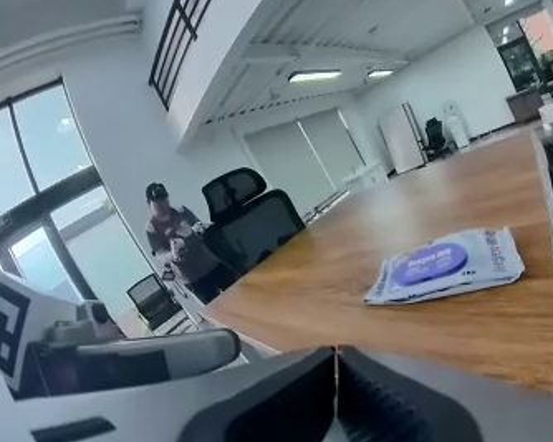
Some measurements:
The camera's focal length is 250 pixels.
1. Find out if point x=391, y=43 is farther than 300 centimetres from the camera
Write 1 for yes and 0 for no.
1
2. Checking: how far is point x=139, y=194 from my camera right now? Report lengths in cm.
~370.9 centimetres
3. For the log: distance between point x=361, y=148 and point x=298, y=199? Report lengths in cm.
~260.1 centimetres
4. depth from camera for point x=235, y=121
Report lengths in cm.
~472.1 centimetres
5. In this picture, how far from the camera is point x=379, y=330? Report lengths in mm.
~302 millimetres
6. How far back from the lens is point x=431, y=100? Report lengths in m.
~5.026 metres
